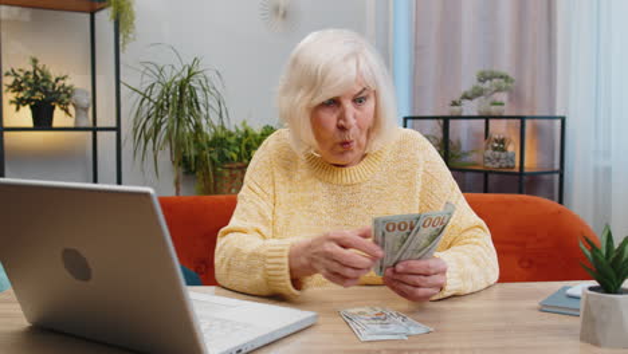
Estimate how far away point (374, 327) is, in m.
1.066
